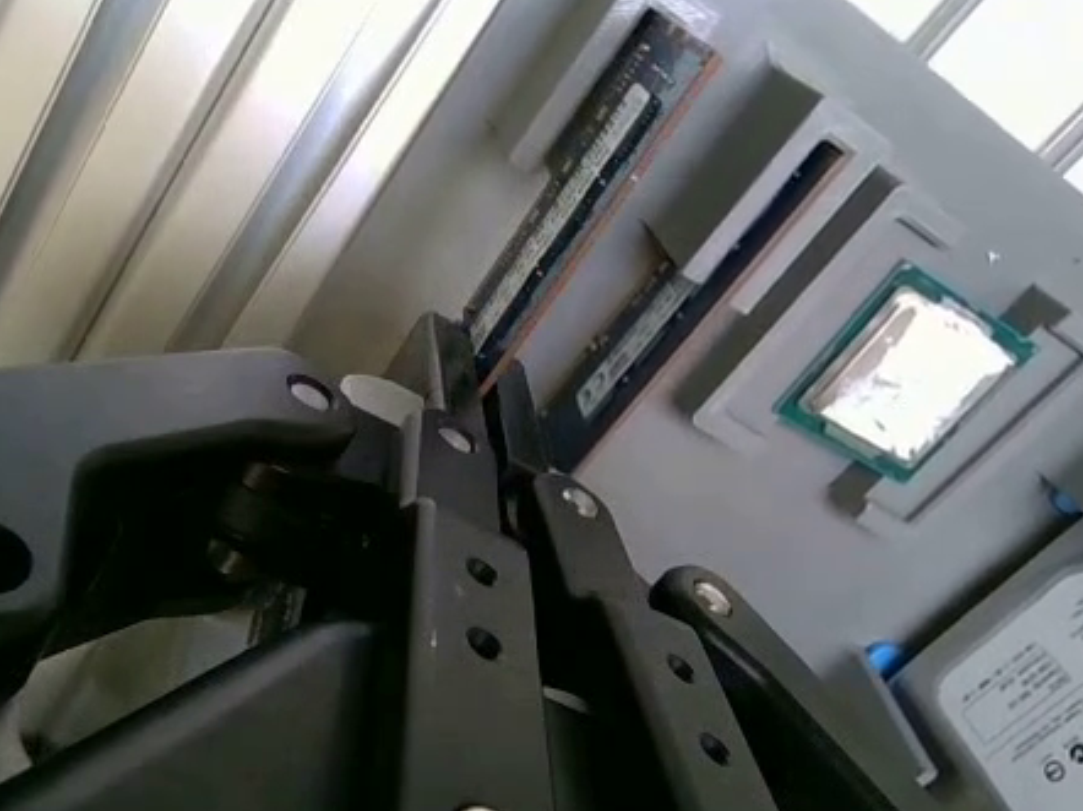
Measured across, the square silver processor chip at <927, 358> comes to 3.2 cm.
